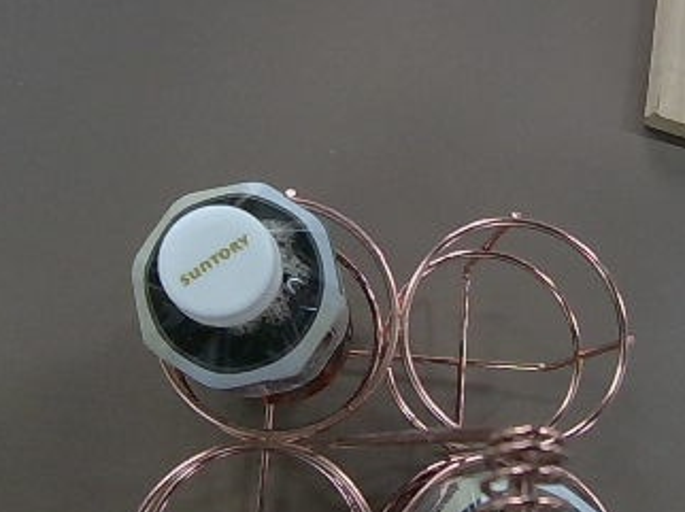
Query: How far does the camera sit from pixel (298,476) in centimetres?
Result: ~46.6 cm.
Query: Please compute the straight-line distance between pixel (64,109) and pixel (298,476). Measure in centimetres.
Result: ~21.1 cm.
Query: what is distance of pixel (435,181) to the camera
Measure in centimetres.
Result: ~51.6 cm.
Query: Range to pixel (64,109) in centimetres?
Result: ~49.6 cm.
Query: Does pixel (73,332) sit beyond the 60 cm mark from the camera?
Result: No.
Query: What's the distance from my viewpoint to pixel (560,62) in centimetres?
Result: ~54.8 cm.
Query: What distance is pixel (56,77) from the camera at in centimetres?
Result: ~50.0 cm.
